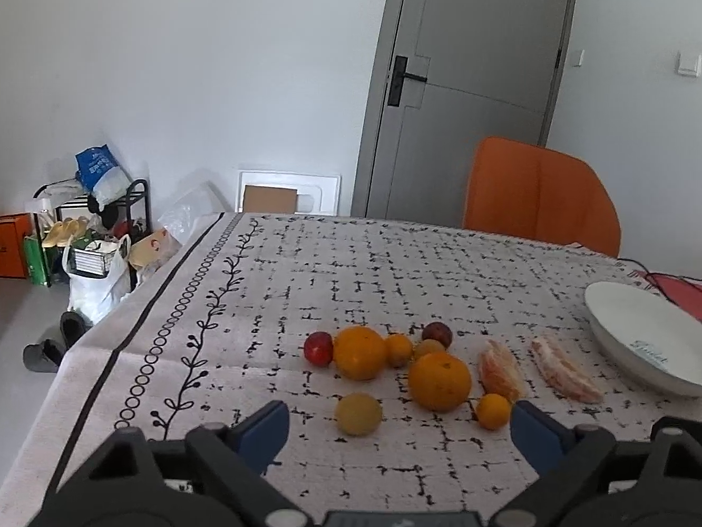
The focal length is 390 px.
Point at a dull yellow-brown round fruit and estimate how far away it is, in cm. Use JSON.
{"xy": [357, 411], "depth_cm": 23.0}
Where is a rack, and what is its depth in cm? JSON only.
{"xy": [137, 192], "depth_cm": 147.4}
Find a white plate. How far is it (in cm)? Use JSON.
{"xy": [653, 339], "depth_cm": 40.4}
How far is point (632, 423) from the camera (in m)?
0.28
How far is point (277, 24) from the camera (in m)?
1.28
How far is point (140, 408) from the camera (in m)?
0.21
